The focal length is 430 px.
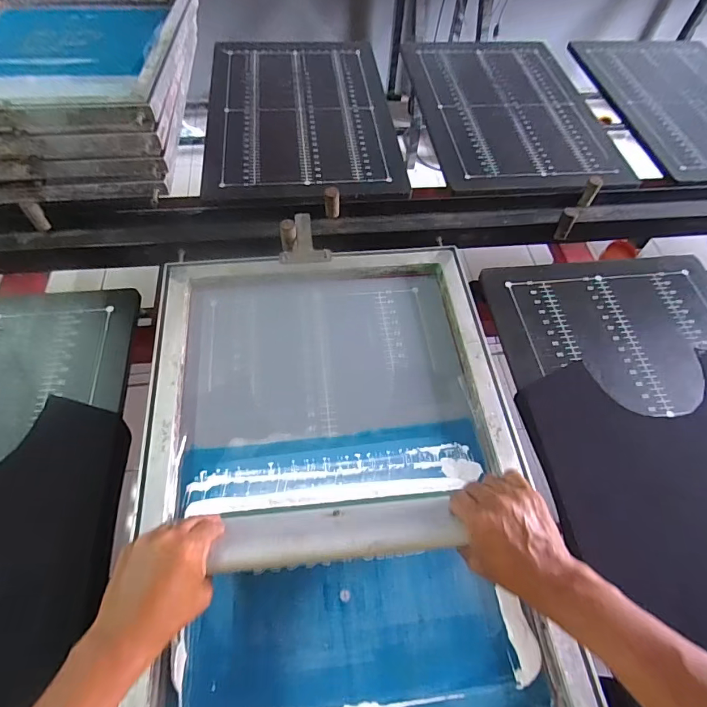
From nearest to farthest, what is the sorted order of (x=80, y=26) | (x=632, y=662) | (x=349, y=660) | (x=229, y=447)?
(x=632, y=662) < (x=349, y=660) < (x=229, y=447) < (x=80, y=26)

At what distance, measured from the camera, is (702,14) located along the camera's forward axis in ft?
6.225

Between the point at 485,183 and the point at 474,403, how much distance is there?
0.466 meters

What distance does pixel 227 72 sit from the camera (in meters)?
0.986

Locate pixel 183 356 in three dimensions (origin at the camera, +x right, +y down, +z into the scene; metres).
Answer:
(-0.240, 0.004, 0.614)

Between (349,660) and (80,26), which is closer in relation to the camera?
(349,660)

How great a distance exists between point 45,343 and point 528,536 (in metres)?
0.663

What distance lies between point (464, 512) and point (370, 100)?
896 mm

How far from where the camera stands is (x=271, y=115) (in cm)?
91.3

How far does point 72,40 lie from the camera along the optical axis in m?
0.821

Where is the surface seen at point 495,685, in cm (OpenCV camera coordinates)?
(14.4, 33.6, 43.9)

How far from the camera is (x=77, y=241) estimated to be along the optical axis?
738 millimetres

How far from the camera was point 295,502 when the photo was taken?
52.0 cm

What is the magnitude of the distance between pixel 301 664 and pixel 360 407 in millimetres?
292

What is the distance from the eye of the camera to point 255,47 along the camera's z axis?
1059mm

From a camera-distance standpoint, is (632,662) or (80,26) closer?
(632,662)

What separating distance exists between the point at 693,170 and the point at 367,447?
0.889m

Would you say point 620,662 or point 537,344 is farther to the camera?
point 537,344

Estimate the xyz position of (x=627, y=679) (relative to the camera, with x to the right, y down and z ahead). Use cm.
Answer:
(20.4, 24.3, 32.3)

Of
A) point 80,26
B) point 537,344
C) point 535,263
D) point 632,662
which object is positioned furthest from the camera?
point 80,26

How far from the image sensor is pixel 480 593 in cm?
48.5

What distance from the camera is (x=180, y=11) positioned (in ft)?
2.787

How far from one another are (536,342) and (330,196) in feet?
1.325
